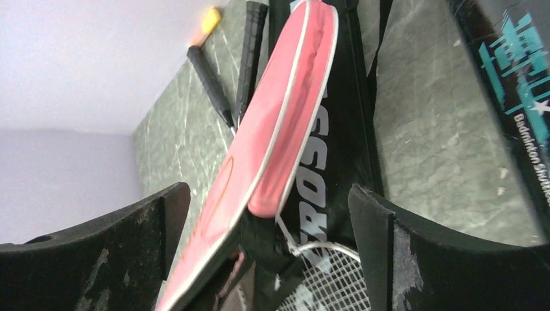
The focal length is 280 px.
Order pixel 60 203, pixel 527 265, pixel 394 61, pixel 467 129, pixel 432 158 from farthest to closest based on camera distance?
pixel 60 203 → pixel 394 61 → pixel 432 158 → pixel 467 129 → pixel 527 265

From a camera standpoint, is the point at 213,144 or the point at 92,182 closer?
the point at 213,144

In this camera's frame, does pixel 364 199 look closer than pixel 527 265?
No

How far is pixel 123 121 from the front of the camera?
0.80 m

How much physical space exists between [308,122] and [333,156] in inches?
6.38

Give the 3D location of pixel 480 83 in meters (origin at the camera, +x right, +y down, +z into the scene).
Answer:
(0.140, -0.049, 0.194)

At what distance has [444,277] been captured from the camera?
0.201ft

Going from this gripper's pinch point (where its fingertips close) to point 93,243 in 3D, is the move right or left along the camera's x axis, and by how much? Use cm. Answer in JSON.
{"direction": "left", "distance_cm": 4.3}

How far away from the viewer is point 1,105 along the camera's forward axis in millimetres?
602

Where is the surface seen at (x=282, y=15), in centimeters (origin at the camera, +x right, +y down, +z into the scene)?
(0.3, -18.5, 37.4)

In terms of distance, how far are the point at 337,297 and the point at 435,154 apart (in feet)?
0.67

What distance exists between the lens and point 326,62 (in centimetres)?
18.1

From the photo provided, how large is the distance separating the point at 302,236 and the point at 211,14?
40.2 cm

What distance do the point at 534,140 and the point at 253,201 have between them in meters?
0.17

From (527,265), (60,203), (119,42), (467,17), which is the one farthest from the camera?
(60,203)

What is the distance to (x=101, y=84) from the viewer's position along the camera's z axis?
2.023 ft

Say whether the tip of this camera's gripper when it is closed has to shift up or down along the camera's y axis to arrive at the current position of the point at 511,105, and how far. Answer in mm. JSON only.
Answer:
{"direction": "up", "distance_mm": 49}

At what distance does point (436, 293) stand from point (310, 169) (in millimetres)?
287

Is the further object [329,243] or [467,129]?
[329,243]

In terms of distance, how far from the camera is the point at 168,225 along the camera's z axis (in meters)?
0.12

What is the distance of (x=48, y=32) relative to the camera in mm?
451

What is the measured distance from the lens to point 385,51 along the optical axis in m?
0.29

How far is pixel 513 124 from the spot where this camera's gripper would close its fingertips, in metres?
0.16

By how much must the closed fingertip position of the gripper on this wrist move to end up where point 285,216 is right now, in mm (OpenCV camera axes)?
(14, 69, 245)

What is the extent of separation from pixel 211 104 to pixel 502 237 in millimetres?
463

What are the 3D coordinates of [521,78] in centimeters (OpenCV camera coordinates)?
(14.3, -4.5, 16.5)

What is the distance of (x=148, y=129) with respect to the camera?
2.512 ft
